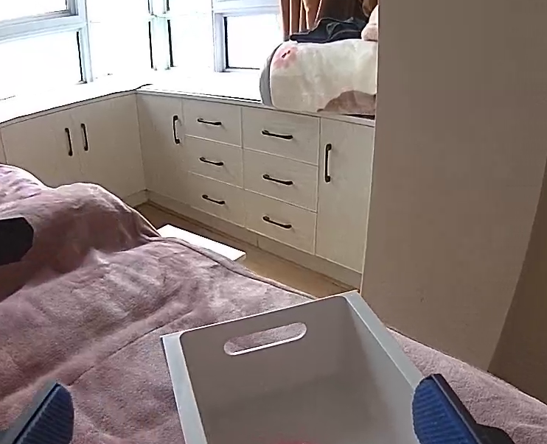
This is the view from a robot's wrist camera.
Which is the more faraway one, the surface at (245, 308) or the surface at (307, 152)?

surface at (307, 152)

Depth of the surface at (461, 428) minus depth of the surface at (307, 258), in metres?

-1.61

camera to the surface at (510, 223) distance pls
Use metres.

0.81

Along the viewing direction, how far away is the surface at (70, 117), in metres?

1.85

